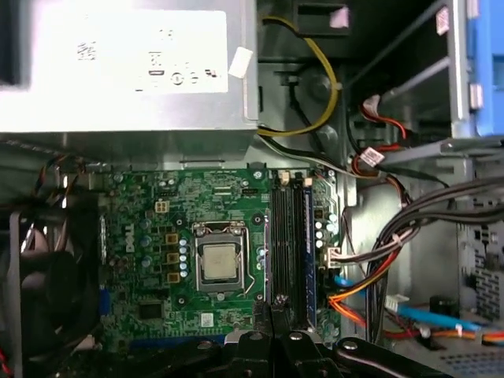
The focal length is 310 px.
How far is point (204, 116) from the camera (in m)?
0.160
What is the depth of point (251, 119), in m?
0.162
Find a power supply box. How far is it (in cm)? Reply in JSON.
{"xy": [130, 80], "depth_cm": 15.7}
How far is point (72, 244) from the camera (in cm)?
21.6
